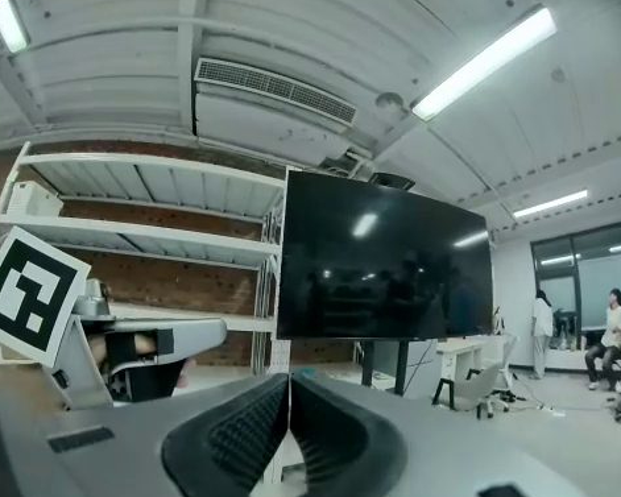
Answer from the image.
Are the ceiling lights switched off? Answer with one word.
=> No
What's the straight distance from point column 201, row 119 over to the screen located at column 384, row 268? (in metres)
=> Around 1.81 m, point to point.
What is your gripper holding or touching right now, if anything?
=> My gripper isn't holding anything; its black fingertips are closed together.
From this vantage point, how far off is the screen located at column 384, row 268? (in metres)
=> Close to 0.83 m.
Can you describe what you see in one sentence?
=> I see a bright indoor workspace with a large dark screen on a stand, white metal shelves against a brick wall, a black-and-white square marker on the left, and two people off to the right.
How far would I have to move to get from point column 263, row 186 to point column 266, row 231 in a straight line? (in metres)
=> That's roughly 0.52 m.
